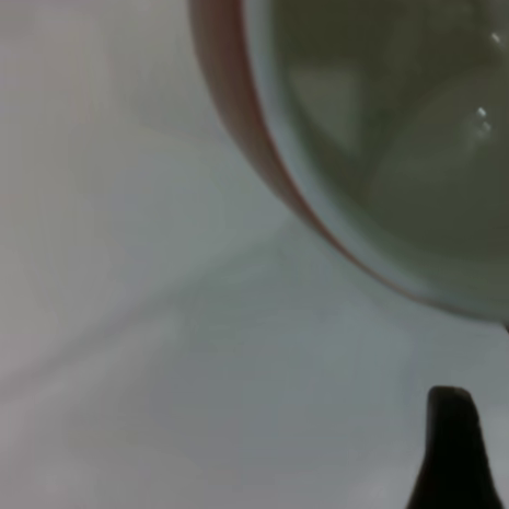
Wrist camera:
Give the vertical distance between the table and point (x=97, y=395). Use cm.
Its height is 0.0 cm.
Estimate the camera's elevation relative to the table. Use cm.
The camera is at 16.4 cm.
